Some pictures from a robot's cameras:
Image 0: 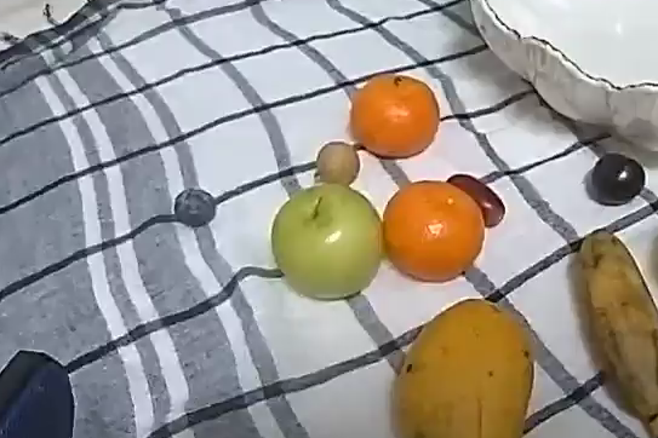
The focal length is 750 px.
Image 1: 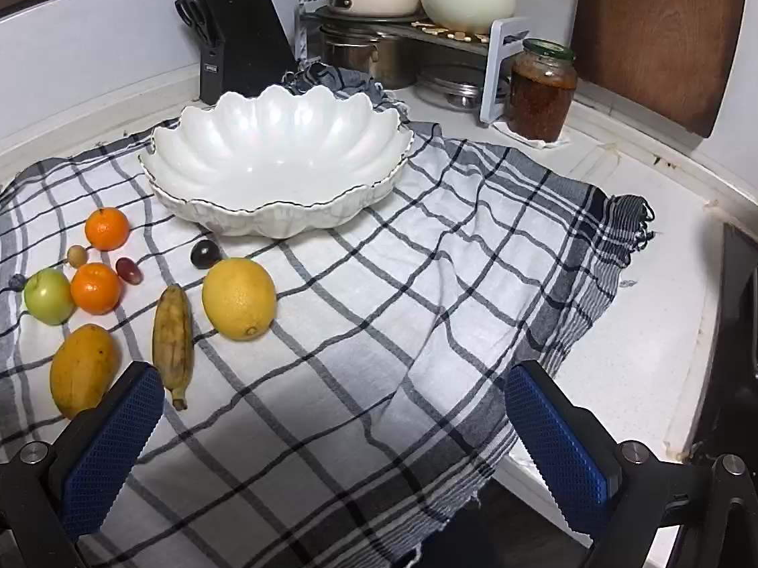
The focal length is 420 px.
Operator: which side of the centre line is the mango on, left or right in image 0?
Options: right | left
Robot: right
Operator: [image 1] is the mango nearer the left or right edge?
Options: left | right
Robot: left
